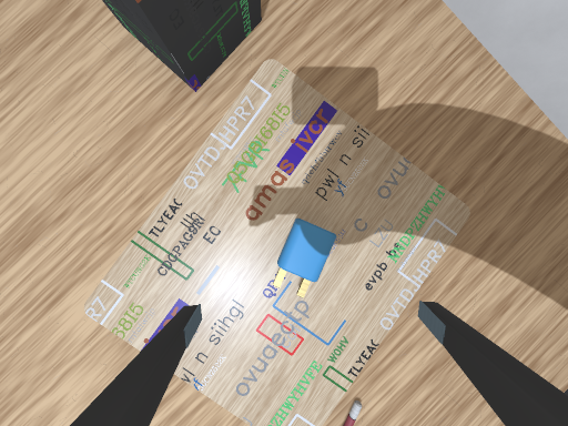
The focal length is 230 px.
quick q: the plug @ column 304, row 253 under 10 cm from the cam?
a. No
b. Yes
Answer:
a
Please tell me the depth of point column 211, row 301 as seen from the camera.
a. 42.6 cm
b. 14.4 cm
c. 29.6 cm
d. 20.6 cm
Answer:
d
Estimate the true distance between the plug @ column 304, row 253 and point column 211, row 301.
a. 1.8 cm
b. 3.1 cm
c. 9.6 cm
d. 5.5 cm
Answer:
c
